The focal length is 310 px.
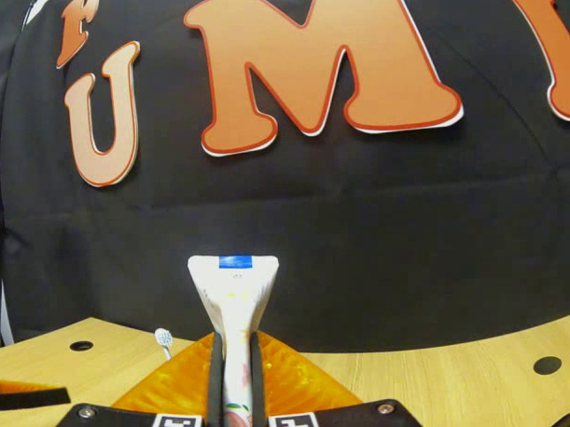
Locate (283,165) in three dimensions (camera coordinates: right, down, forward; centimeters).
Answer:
(-0.1, -7.0, 38.1)

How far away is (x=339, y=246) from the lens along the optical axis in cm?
38.5

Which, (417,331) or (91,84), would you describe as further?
(91,84)

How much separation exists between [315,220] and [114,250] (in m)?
0.410

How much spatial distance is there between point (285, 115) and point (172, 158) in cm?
19.8

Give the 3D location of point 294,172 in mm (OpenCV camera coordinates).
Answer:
(13, -58, 379)

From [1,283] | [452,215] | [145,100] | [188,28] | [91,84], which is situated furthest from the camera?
[1,283]

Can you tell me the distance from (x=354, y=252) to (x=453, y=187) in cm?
15.8

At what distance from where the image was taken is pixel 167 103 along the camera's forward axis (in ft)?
1.370

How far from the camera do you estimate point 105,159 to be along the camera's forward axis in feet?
1.598

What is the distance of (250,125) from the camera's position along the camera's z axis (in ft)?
1.248

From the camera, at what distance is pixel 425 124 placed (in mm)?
309

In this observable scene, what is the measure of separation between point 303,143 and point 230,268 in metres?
0.252

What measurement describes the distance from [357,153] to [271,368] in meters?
0.302

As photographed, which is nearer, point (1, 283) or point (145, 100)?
point (145, 100)

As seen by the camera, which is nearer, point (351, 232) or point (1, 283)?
point (351, 232)

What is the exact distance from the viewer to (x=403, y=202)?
0.345 metres

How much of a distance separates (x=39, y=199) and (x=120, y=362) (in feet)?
1.643

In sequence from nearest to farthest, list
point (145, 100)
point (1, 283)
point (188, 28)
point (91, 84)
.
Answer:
point (188, 28)
point (145, 100)
point (91, 84)
point (1, 283)

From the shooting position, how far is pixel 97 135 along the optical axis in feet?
1.597

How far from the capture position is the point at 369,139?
0.338 metres

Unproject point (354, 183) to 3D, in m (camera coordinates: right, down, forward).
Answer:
(0.087, -0.041, 0.358)

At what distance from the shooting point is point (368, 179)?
0.352 m
